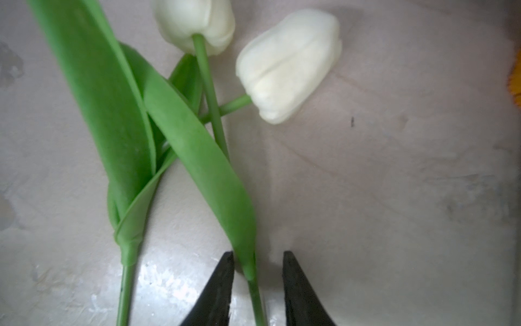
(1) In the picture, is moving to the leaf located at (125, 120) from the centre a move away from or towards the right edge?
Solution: Away from.
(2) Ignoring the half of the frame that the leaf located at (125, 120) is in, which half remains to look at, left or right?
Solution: Right.
